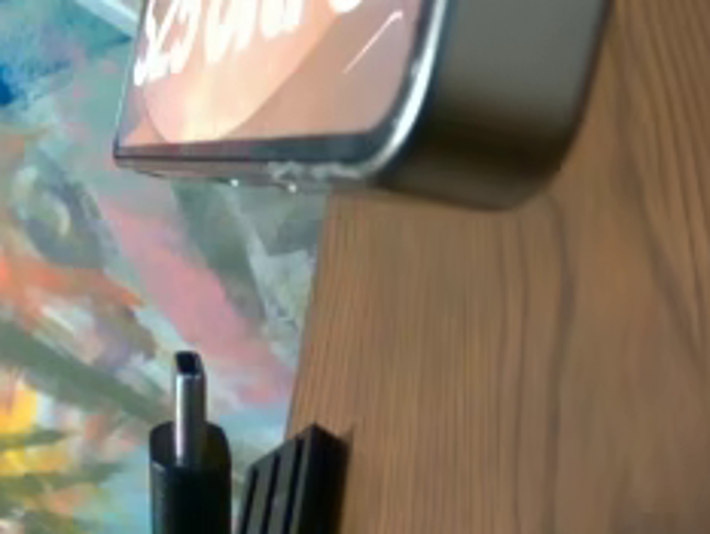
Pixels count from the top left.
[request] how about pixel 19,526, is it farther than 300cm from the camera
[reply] No
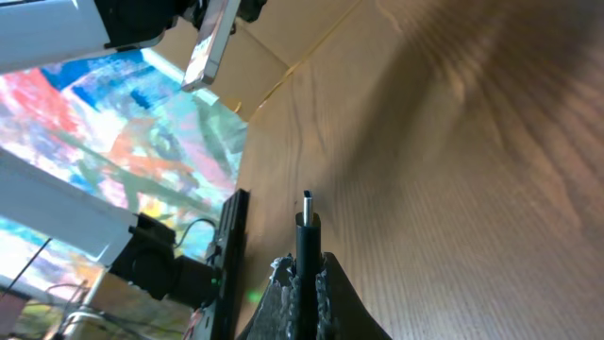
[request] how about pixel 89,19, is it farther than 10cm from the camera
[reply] Yes
